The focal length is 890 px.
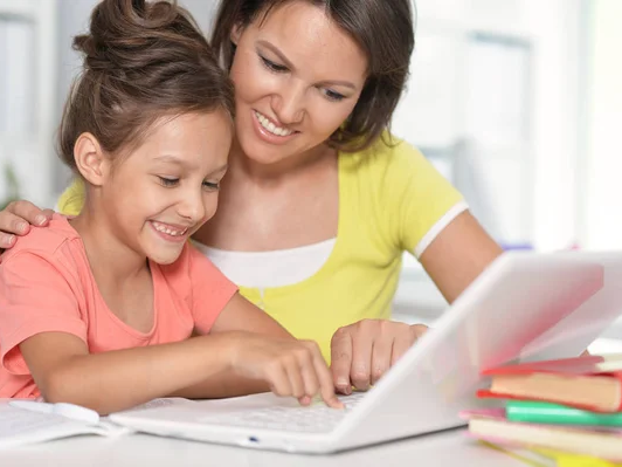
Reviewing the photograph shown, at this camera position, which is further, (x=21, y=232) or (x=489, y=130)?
(x=489, y=130)

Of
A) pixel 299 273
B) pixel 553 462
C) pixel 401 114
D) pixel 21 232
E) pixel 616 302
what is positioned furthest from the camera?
pixel 401 114

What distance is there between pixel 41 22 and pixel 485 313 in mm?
2870

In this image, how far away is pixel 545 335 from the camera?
2.81 feet

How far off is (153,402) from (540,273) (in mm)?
491

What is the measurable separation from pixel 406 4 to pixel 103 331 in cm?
75

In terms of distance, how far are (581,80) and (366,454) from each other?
388 centimetres

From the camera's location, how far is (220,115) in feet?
4.03

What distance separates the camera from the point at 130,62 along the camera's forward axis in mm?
1234

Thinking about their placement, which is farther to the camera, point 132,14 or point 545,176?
point 545,176

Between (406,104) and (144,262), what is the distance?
2849 mm

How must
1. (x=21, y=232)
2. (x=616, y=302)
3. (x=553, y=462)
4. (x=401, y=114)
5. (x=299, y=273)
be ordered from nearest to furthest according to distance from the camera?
1. (x=553, y=462)
2. (x=616, y=302)
3. (x=21, y=232)
4. (x=299, y=273)
5. (x=401, y=114)

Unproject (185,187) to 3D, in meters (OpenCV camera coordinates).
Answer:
(-0.17, -0.06, 1.17)

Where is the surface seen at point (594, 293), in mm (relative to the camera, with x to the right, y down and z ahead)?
(267, 56, 836)

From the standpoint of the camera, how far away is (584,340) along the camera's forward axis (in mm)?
969

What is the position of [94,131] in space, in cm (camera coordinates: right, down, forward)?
(-30, -14, 124)

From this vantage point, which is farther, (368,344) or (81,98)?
(81,98)

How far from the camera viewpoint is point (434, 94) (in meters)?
4.03

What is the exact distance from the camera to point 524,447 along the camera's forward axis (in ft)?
2.42

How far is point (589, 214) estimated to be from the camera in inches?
168

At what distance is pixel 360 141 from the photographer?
5.43 feet

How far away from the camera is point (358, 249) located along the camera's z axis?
164cm

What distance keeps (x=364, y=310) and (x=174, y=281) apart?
43 centimetres
